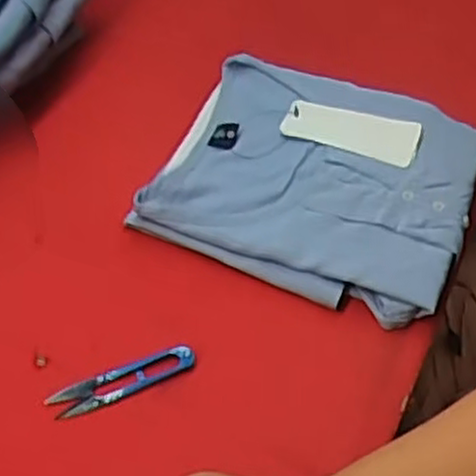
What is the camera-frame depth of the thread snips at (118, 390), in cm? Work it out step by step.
Edges: (46, 405), (193, 349)
Real size across the view ≈ 11.4 cm
Size in the image = sqrt((193 - 46)^2 + (405 - 349)^2) = 157 px
Focal length ≈ 760 px
Distance from the camera = focal length * real size / size in the image = 760 * 11.4 / 157 = 55.2 cm
